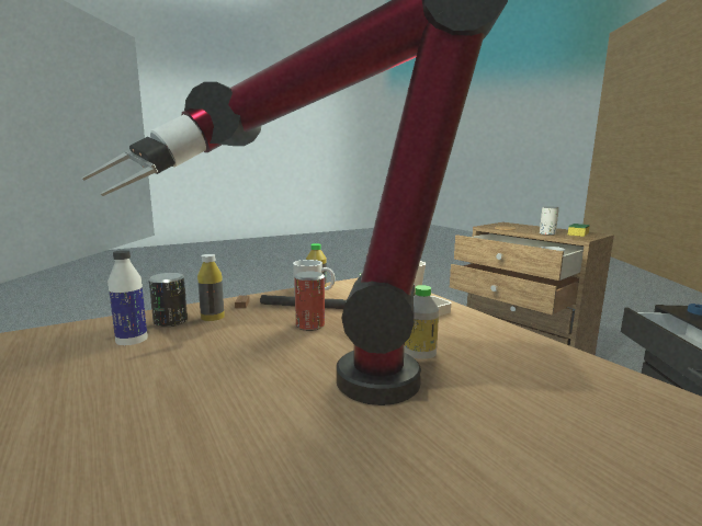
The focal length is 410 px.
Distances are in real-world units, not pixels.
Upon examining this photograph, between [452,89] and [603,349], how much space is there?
89.14 inches

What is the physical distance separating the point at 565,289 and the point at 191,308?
138.9 centimetres

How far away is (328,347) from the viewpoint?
2.745ft

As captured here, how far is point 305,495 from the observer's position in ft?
1.517

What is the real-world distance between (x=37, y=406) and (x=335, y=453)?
46.5 cm

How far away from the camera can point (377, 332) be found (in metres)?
0.620

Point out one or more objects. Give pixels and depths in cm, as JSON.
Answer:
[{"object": "bottle", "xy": [126, 301], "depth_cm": 82.0}, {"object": "can", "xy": [309, 300], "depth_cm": 90.1}]

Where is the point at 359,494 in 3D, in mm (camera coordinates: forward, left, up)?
(465, -9, -260)

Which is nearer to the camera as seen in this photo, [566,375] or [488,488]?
[488,488]

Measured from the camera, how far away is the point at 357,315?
618 mm

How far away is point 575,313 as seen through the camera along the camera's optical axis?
5.664 feet

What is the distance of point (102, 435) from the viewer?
0.561 meters

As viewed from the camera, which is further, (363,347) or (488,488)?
(363,347)

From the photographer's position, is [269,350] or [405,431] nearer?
[405,431]

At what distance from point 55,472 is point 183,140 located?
0.529 metres

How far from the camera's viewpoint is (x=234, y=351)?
0.818 metres

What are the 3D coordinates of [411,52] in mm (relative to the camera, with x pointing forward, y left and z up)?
(593, -87, 302)

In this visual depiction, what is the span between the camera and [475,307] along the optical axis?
2075mm
